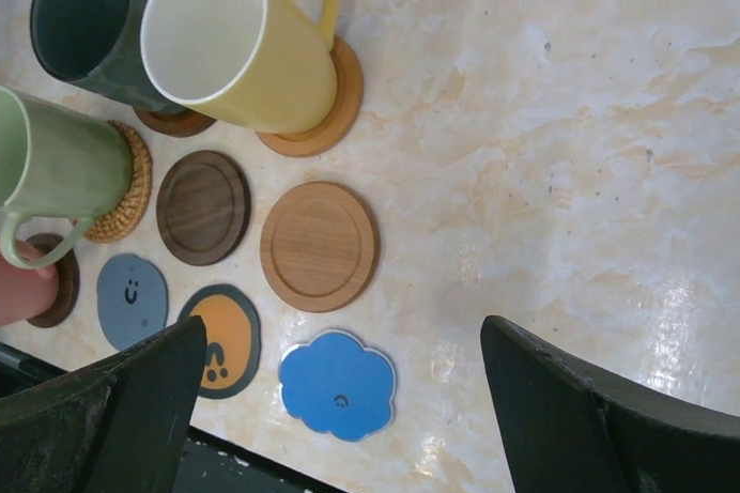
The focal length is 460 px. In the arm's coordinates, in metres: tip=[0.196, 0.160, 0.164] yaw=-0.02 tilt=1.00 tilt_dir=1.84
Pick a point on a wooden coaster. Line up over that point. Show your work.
Wooden coaster: at (319, 235)
Spot straight below the gripper: (445, 308)
Gap right in the picture ≈ -0.085 m
Gap up in the picture ≈ 0.047 m
Picture right, in the arm's axes = (cos(yaw), sin(yaw)) = (cos(-0.02), sin(-0.02)) = (1.000, -0.020)
Picture up, in the arm's axes = (-sin(yaw), cos(yaw)) = (0.020, 1.000)
Move = gap right * picture right + gap up * picture up = -0.085 * (1.000, -0.020) + 0.047 * (0.020, 1.000) = (-0.084, 0.049) m
Goal = tip + move = (0.196, 0.160) + (-0.084, 0.049) = (0.112, 0.209) m
Length of the move = sqrt((-0.084)^2 + 0.049^2) = 0.097 m
Lined up to begin with (within 0.02 m)? 0.097 >= 0.02, so no
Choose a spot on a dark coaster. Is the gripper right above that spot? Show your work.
Dark coaster: at (205, 197)
Spot straight below the gripper: (445, 308)
Gap right in the picture ≈ -0.183 m
Gap up in the picture ≈ 0.080 m
Picture right, in the arm's axes = (cos(yaw), sin(yaw)) = (cos(-0.02), sin(-0.02)) = (1.000, -0.020)
Picture up, in the arm's axes = (-sin(yaw), cos(yaw)) = (0.020, 1.000)
Move = gap right * picture right + gap up * picture up = -0.183 * (1.000, -0.020) + 0.080 * (0.020, 1.000) = (-0.181, 0.084) m
Goal = tip + move = (0.196, 0.160) + (-0.181, 0.084) = (0.015, 0.244) m
Length of the move = sqrt((-0.181)^2 + 0.084^2) = 0.200 m
Lined up (within 0.02 m)? 0.200 >= 0.02, so no
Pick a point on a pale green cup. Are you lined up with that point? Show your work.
Pale green cup: at (42, 155)
Spot straight below the gripper: (445, 308)
Gap right in the picture ≈ -0.252 m
Gap up in the picture ≈ 0.099 m
Picture right, in the arm's axes = (cos(yaw), sin(yaw)) = (cos(-0.02), sin(-0.02)) = (1.000, -0.020)
Picture up, in the arm's axes = (-sin(yaw), cos(yaw)) = (0.020, 1.000)
Move = gap right * picture right + gap up * picture up = -0.252 * (1.000, -0.020) + 0.099 * (0.020, 1.000) = (-0.250, 0.104) m
Goal = tip + move = (0.196, 0.160) + (-0.250, 0.104) = (-0.054, 0.264) m
Length of the move = sqrt((-0.250)^2 + 0.104^2) = 0.271 m
Lined up (within 0.02 m)? 0.271 >= 0.02, so no
